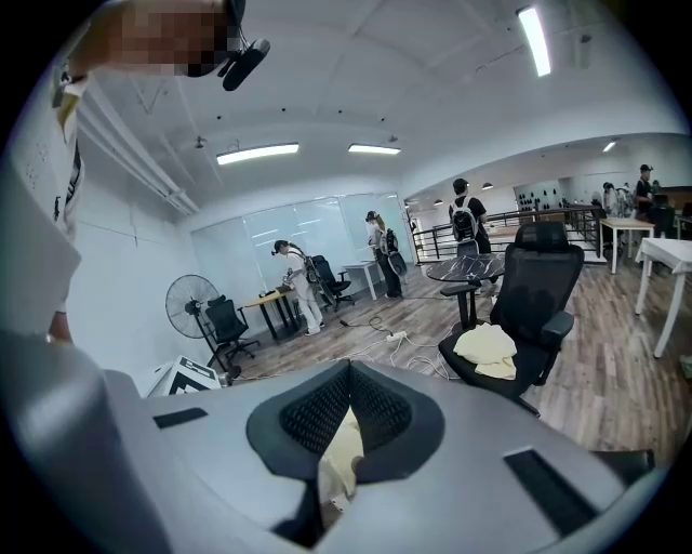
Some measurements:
Which is the far one, the surface at (396, 179) or the surface at (263, 149)?
Options: the surface at (396, 179) | the surface at (263, 149)
Answer: the surface at (396, 179)
Who's farther from the camera here, the surface at (429, 182) or the surface at (461, 316)?
Options: the surface at (429, 182) | the surface at (461, 316)
Answer: the surface at (429, 182)
What's the difference between how far the surface at (418, 167) is and how far the surface at (373, 345) is from the camera?
Options: 2.5 m | 0.5 m | 1.2 m
Answer: 2.5 m
dist the surface at (396, 179) to the surface at (461, 316)?
Options: 8.8 m | 6.0 m
Answer: 6.0 m
Please determine how far apart the surface at (221, 239) and the surface at (429, 182) are.
Options: 8.7 m | 12.4 m | 6.1 m | 17.7 m
Answer: 6.1 m
